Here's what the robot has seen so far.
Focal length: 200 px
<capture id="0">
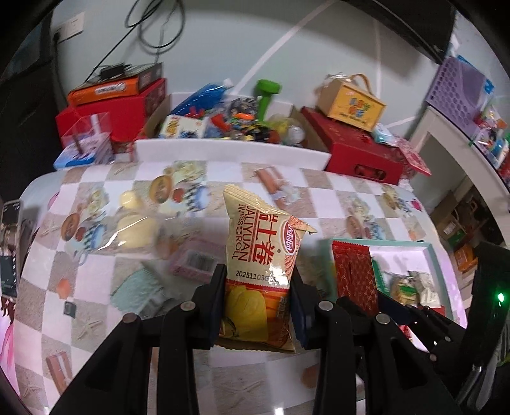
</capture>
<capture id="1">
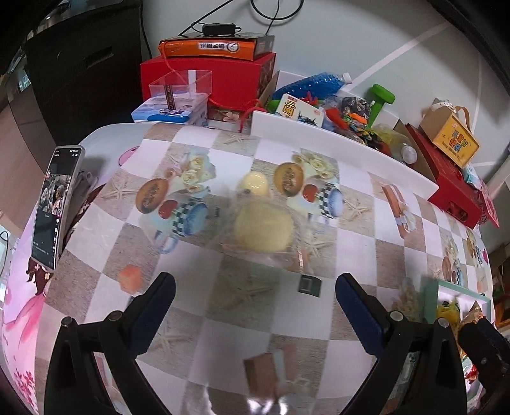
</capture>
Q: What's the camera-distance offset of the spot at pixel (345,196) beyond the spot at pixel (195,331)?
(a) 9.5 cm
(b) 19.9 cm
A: a
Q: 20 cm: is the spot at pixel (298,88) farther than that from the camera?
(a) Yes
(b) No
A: a
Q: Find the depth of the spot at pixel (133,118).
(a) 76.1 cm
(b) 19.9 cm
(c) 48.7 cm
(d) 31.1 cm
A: d
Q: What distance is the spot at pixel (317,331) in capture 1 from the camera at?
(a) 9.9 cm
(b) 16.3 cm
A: b
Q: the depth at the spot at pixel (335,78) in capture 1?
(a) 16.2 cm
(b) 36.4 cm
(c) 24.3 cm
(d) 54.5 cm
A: b
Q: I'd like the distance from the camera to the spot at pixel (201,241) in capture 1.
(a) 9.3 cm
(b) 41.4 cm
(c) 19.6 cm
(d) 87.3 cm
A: c
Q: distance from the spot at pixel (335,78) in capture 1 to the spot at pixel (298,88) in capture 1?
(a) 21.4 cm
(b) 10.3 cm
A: b
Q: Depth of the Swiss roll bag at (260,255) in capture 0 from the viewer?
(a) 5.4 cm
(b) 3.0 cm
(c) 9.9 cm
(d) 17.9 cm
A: c
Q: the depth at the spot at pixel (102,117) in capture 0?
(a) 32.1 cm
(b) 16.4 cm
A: a
